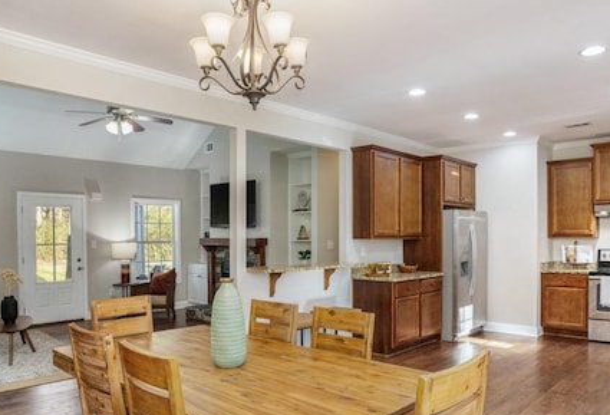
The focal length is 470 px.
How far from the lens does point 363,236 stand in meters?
5.47

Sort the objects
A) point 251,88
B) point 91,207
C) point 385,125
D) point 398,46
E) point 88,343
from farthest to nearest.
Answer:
1. point 91,207
2. point 385,125
3. point 398,46
4. point 251,88
5. point 88,343

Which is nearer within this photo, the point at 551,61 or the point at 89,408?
the point at 89,408

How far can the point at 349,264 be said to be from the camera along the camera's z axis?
5490 millimetres

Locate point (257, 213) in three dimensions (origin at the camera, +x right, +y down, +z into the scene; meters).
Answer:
(-0.75, 0.11, 7.83)

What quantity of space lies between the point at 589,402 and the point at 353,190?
320 centimetres

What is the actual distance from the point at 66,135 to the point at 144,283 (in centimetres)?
255

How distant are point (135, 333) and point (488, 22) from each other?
2.87m

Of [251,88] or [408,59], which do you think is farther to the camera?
[408,59]

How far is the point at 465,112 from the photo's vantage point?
4.94m

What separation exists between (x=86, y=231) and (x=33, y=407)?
4.69 m

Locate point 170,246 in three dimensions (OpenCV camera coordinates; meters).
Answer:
(-2.53, 0.76, 9.14)

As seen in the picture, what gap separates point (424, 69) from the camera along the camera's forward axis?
3.71m

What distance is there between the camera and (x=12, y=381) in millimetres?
4473

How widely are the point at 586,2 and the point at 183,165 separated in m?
7.76

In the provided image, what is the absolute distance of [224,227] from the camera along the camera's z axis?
8.58 metres

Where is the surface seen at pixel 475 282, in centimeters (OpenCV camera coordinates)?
(230, 101, 609)

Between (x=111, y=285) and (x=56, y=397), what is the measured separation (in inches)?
172

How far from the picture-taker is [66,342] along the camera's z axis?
6100mm

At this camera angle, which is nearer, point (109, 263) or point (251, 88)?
point (251, 88)

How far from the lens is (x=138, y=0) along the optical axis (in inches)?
109

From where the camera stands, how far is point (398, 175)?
5.73 meters

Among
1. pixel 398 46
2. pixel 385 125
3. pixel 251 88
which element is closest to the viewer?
pixel 251 88
